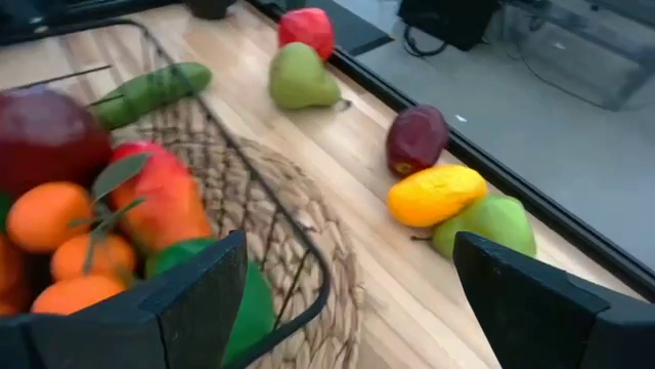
- If the red mango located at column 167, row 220 and the dark red fruit located at column 417, row 136 traded places in a tray, with the dark red fruit located at column 417, row 136 moving to where the red mango is, which way in the image would the dark red fruit located at column 417, row 136 move, right or left?
- left
- If the red mango slid into the dark red fruit located at column 417, row 136, which way would the dark red fruit located at column 417, row 136 get knocked from the camera's view, left or right?
- right
- Suppose a cable pulls the red mango and the dark red fruit located at column 417, row 136 toward the lens at the same speed. Does the red mango arrive first?
- yes
